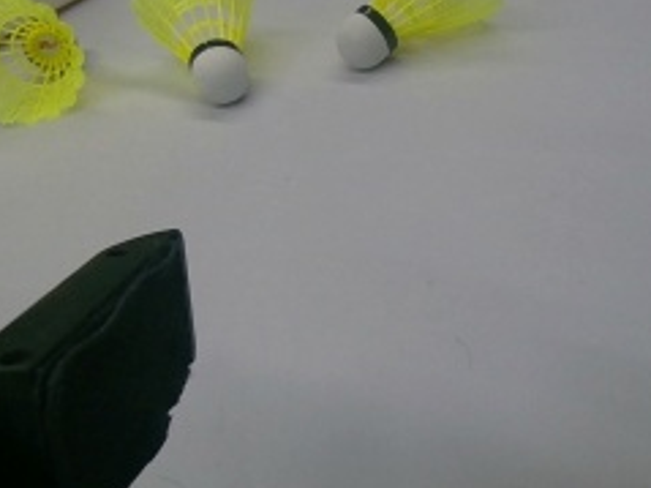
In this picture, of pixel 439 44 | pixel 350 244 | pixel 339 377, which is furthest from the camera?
pixel 439 44

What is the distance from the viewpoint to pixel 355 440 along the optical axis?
0.493 ft

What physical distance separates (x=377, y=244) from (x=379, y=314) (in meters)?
0.031

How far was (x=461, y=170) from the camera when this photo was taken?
21.9 centimetres

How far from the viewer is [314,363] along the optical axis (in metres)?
0.170

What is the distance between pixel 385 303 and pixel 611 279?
6.8cm

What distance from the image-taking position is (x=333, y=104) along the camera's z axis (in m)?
0.273

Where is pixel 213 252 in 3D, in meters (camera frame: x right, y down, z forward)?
(-0.038, 0.003, 0.215)

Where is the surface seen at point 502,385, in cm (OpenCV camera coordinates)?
(4.6, 3.7, 15.1)

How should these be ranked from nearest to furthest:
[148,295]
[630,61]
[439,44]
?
[148,295] < [630,61] < [439,44]

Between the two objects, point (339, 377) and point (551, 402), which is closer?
point (551, 402)

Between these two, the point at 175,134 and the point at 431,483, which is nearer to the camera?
the point at 431,483

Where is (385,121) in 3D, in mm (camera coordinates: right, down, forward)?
(27, -54, 255)

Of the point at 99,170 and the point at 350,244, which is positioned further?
the point at 99,170

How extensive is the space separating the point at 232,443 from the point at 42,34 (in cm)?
25.8

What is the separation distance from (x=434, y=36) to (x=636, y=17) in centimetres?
10.4

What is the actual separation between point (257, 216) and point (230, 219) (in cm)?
1.0

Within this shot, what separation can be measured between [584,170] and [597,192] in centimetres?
1.3

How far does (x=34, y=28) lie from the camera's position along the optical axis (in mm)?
317

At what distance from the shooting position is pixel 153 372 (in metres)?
0.082

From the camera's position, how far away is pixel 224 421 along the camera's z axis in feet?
0.536

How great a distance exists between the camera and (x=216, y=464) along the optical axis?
154 mm

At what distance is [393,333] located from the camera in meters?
0.171
